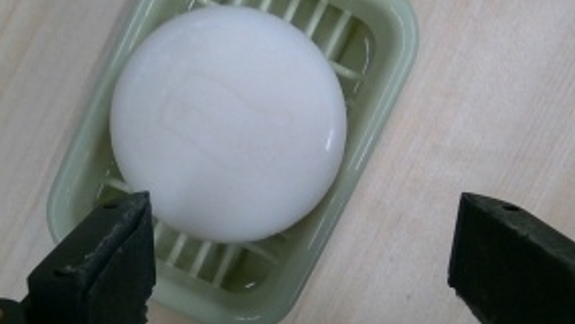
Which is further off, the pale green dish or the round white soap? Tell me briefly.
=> I'd go with the pale green dish.
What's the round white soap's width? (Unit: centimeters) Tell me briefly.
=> Around 6.3 cm, I'd say.
